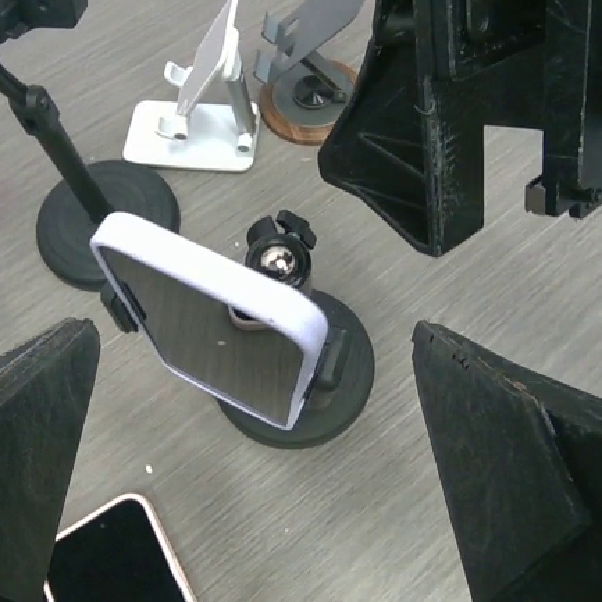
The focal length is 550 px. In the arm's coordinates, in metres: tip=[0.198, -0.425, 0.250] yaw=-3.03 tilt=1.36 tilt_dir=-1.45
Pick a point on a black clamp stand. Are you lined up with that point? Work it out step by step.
Black clamp stand: pixel (2, 0)
Where the gripper would land if it went straight down: (254, 338)
Error right in the image ~ -0.120 m
Error up in the image ~ 0.177 m
Image right, in the arm's axes = (cos(yaw), sin(yaw)) = (cos(-3.03), sin(-3.03)) = (-0.994, -0.111)
Image up, in the arm's axes = (-sin(yaw), cos(yaw)) = (0.111, -0.994)
Move = error right * image right + error up * image up = -0.120 * (-0.994, -0.111) + 0.177 * (0.111, -0.994) = (0.139, -0.163) m
Target = tip + move = (0.198, -0.425) + (0.139, -0.163) = (0.337, -0.588) m
Length of the move = sqrt(0.139**2 + (-0.163)**2) = 0.214 m
Lined up (within 0.02 m)? 0.214 >= 0.02, so no
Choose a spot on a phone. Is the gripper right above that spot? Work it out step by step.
Phone: pixel (177, 288)
Where the gripper would land if it went straight down: (254, 338)
Error right in the image ~ -0.022 m
Error up in the image ~ 0.016 m
Image right, in the arm's axes = (cos(yaw), sin(yaw)) = (cos(-3.03), sin(-3.03)) = (-0.994, -0.111)
Image up, in the arm's axes = (-sin(yaw), cos(yaw)) = (0.111, -0.994)
Move = error right * image right + error up * image up = -0.022 * (-0.994, -0.111) + 0.016 * (0.111, -0.994) = (0.024, -0.013) m
Target = tip + move = (0.198, -0.425) + (0.024, -0.013) = (0.222, -0.438) m
Length of the move = sqrt(0.024**2 + (-0.013)**2) = 0.027 m
Lined up (within 0.02 m)? 0.027 >= 0.02, so no
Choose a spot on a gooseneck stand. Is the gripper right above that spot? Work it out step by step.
Gooseneck stand: pixel (282, 241)
Where the gripper would land if it went straight down: (254, 338)
Error right in the image ~ 0.009 m
Error up in the image ~ 0.068 m
Image right, in the arm's axes = (cos(yaw), sin(yaw)) = (cos(-3.03), sin(-3.03)) = (-0.994, -0.111)
Image up, in the arm's axes = (-sin(yaw), cos(yaw)) = (0.111, -0.994)
Move = error right * image right + error up * image up = 0.009 * (-0.994, -0.111) + 0.068 * (0.111, -0.994) = (-0.001, -0.069) m
Target = tip + move = (0.198, -0.425) + (-0.001, -0.069) = (0.197, -0.494) m
Length of the move = sqrt((-0.001)**2 + (-0.069)**2) = 0.069 m
Lined up (within 0.02 m)? 0.069 >= 0.02, so no
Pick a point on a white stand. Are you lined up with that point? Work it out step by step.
White stand: pixel (184, 132)
Where the gripper would land if it went straight down: (254, 338)
Error right in the image ~ -0.062 m
Error up in the image ~ 0.227 m
Image right, in the arm's axes = (cos(yaw), sin(yaw)) = (cos(-3.03), sin(-3.03)) = (-0.994, -0.111)
Image up, in the arm's axes = (-sin(yaw), cos(yaw)) = (0.111, -0.994)
Move = error right * image right + error up * image up = -0.062 * (-0.994, -0.111) + 0.227 * (0.111, -0.994) = (0.087, -0.219) m
Target = tip + move = (0.198, -0.425) + (0.087, -0.219) = (0.285, -0.644) m
Length of the move = sqrt(0.087**2 + (-0.219)**2) = 0.236 m
Lined up (within 0.02 m)? 0.236 >= 0.02, so no
